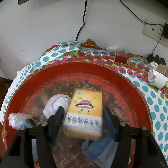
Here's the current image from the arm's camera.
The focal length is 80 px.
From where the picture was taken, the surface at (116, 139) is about 5.9 cm away.
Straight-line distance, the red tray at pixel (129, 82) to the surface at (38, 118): 21.8 cm.
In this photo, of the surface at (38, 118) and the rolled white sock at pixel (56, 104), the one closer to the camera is the rolled white sock at pixel (56, 104).
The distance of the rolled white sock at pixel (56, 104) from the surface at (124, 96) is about 15.2 cm.
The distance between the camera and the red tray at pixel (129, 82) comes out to 15.8 cm.
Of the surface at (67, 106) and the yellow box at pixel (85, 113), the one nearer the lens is the yellow box at pixel (85, 113).
